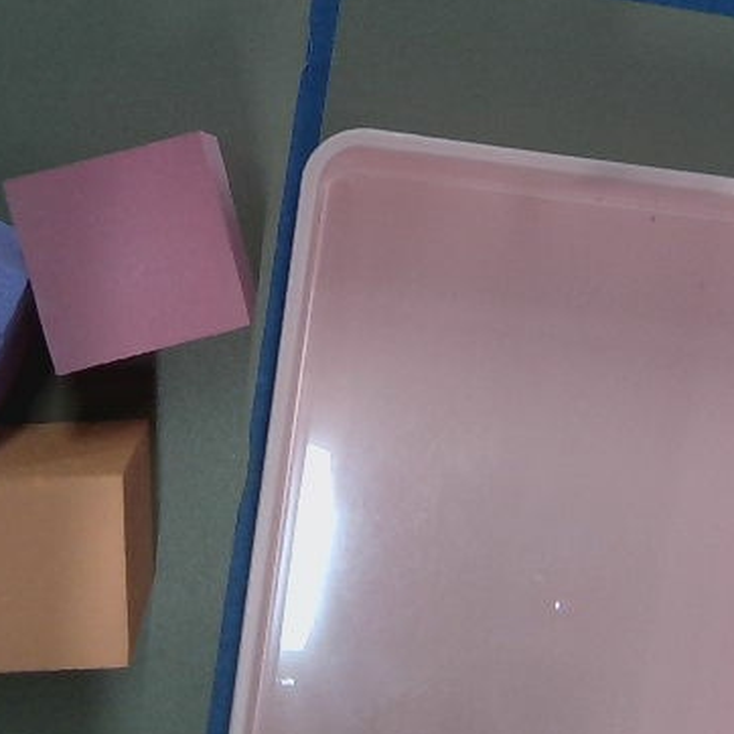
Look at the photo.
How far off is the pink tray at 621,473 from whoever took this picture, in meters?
0.353 meters.
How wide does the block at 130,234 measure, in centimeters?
6.2 centimeters.
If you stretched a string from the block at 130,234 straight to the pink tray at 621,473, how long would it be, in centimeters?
20.5 centimeters.
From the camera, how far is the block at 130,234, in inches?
10.9 inches.
